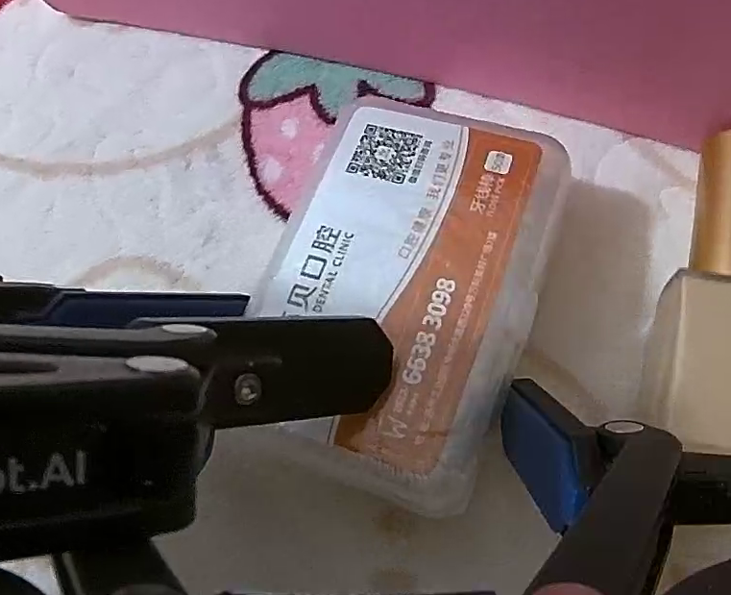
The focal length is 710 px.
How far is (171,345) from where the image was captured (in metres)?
0.10

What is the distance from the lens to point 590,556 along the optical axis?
0.07m

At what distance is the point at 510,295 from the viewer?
0.15 meters

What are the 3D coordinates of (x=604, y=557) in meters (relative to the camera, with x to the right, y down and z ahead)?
(0.024, 0.026, 0.065)

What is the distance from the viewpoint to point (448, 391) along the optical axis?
5.75 inches

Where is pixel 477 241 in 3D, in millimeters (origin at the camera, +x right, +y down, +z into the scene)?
(24, -12, 153)

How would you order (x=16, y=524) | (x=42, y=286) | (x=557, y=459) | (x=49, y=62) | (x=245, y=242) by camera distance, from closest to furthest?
(x=16, y=524) → (x=557, y=459) → (x=42, y=286) → (x=245, y=242) → (x=49, y=62)

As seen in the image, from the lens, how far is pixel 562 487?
0.11 m

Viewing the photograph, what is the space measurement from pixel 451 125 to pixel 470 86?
0.05 meters

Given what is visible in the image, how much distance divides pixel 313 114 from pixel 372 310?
0.09 metres

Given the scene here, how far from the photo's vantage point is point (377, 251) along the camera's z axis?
15.7cm

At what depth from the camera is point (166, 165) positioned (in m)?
0.21

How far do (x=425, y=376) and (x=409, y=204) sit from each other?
0.04 metres

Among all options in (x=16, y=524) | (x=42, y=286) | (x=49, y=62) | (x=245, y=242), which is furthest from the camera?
(x=49, y=62)

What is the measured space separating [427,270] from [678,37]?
8.0cm

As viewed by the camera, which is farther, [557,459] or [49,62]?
[49,62]

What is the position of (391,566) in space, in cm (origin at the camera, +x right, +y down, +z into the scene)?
(0.6, 6.4, 16.3)

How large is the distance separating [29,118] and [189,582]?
0.559 feet

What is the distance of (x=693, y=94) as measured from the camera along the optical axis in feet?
0.54

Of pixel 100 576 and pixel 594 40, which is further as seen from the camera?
pixel 594 40

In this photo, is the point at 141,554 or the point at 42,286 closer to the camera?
the point at 141,554

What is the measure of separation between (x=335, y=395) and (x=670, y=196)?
0.377 ft

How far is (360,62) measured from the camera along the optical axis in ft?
0.69
